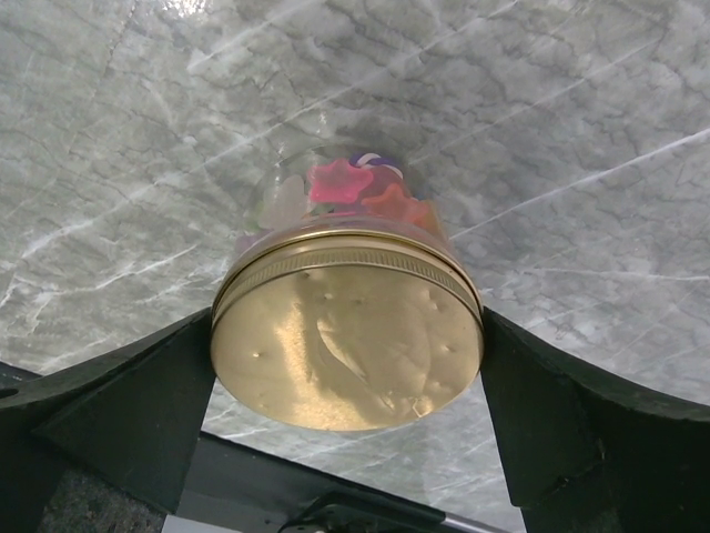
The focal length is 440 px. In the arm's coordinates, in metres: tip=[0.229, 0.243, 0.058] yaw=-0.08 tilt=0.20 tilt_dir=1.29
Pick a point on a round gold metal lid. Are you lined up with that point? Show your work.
Round gold metal lid: at (344, 332)
Going straight down, the gripper lands at: (347, 318)
Gap right in the image ~ -0.001 m
Gap up in the image ~ 0.019 m, ignoring height (the point only appears below the landing spot because of the viewpoint)
Image right, in the arm's axes = (cos(yaw), sin(yaw)) = (cos(-0.08), sin(-0.08)) = (0.997, -0.080)
Image up, in the arm's axes = (-sin(yaw), cos(yaw)) = (0.080, 0.997)
Move = gap right * image right + gap up * image up = -0.001 * (0.997, -0.080) + 0.019 * (0.080, 0.997) = (0.001, 0.019) m
Target = tip + move = (0.229, 0.243) + (0.001, 0.019) = (0.230, 0.262) m
Length of the move = sqrt(0.001**2 + 0.019**2) = 0.019 m
Lined up (within 0.02 m)? 0.019 < 0.02, so yes
